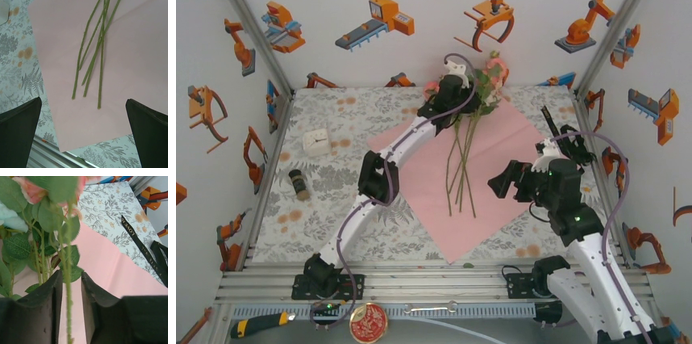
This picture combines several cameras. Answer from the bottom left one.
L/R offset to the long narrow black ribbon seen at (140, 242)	0.188 metres to the right
